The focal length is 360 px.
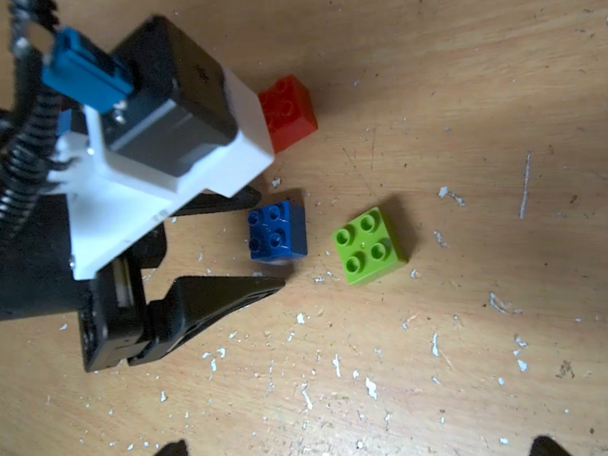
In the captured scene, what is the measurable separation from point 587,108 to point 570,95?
10 mm

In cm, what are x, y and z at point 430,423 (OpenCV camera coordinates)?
(6.9, 9.9, 17.7)

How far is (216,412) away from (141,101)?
0.206 m

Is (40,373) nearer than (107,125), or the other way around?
(107,125)

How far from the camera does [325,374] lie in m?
0.215

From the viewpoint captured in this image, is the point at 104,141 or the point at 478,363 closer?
the point at 104,141

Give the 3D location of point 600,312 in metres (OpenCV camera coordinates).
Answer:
(0.138, 0.036, 0.147)

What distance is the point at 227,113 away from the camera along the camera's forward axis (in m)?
0.138

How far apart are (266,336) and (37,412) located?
0.286m

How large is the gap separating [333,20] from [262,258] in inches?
6.31

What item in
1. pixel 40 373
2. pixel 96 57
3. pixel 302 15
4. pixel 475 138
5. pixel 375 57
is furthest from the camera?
pixel 40 373

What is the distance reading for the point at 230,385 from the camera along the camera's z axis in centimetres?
25.2

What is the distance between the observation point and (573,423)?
0.144 metres

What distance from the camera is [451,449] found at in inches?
6.69

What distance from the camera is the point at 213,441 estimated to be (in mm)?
253

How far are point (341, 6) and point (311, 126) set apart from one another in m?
0.082

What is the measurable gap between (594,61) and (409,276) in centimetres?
13.7

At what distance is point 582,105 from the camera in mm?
166

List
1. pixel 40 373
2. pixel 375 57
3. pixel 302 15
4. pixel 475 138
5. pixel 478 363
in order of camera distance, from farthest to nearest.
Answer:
1. pixel 40 373
2. pixel 302 15
3. pixel 375 57
4. pixel 475 138
5. pixel 478 363

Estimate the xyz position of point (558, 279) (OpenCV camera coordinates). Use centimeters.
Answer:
(12.5, 2.3, 15.8)

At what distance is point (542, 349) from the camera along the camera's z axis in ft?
0.513

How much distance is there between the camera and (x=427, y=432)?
178mm

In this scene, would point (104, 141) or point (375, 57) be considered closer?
point (104, 141)
